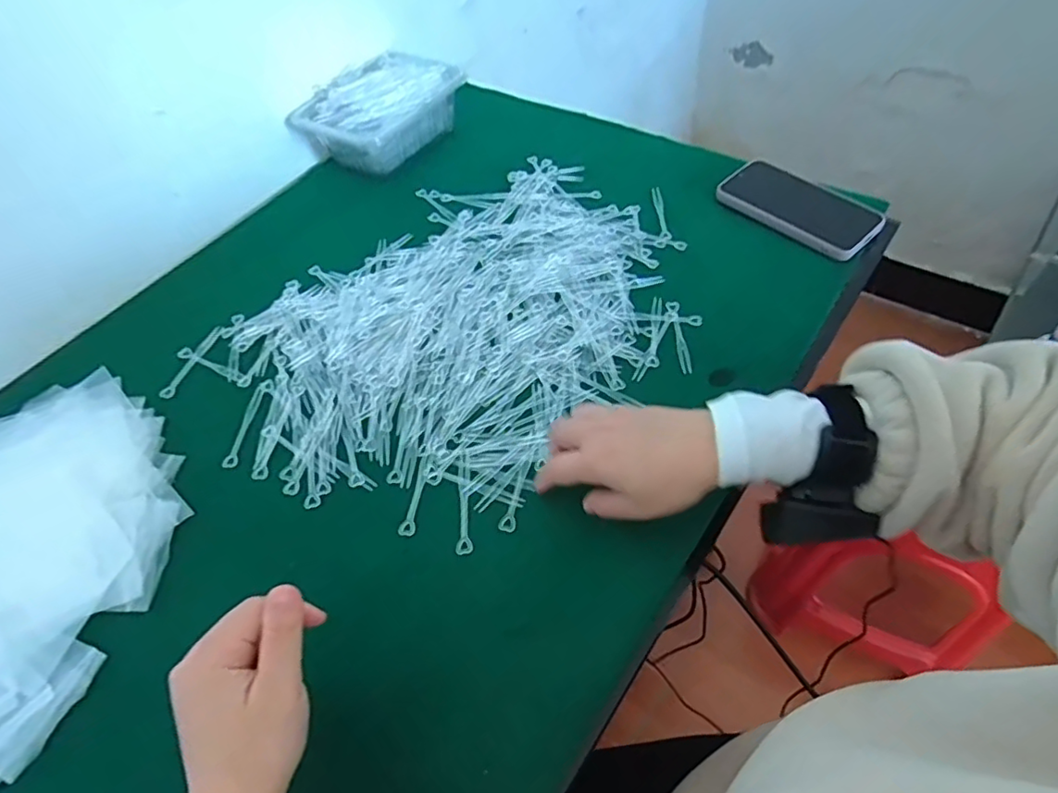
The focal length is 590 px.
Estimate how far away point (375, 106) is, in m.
0.646
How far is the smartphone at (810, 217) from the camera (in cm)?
59.5
